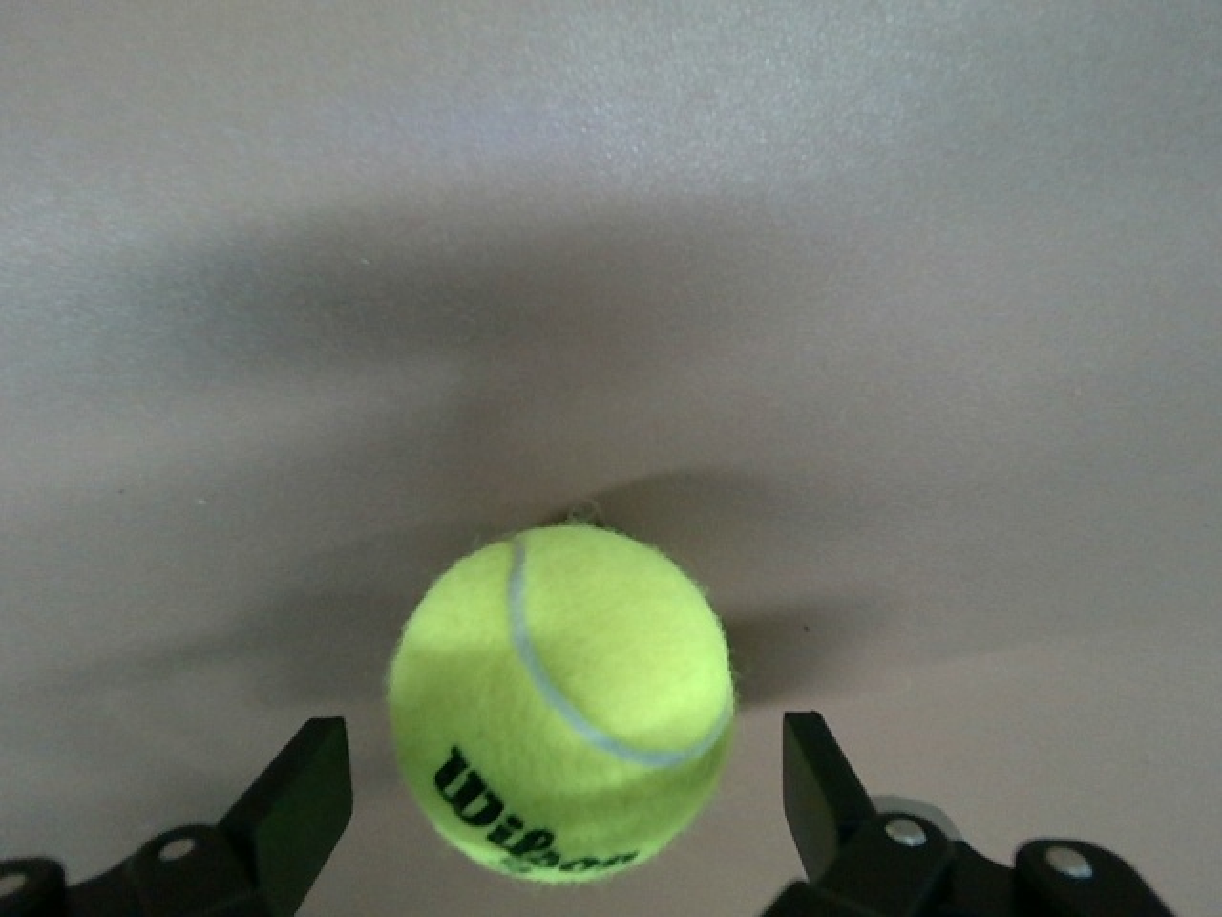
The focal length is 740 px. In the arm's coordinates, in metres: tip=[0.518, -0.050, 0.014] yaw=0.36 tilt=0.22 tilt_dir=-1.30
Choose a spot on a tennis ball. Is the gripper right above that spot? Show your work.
Tennis ball: pixel (560, 705)
Where the gripper would land: (566, 730)
Offset right in the picture ≈ 0.001 m
Offset up in the picture ≈ 0.029 m
Picture right, in the arm's axes = (cos(yaw), sin(yaw)) = (cos(0.36), sin(0.36)) = (0.936, 0.352)
Picture up, in the arm's axes = (-sin(yaw), cos(yaw)) = (-0.352, 0.936)
Move = offset right × picture right + offset up × picture up = 0.001 × (0.936, 0.352) + 0.029 × (-0.352, 0.936) = (-0.009, 0.027) m
Target = tip + move = (0.518, -0.050) + (-0.009, 0.027) = (0.509, -0.023) m
Length of the move = √((-0.009)² + 0.027²) = 0.028 m
Lined up (within 0.02 m)? 0.028 ≥ 0.02, so no
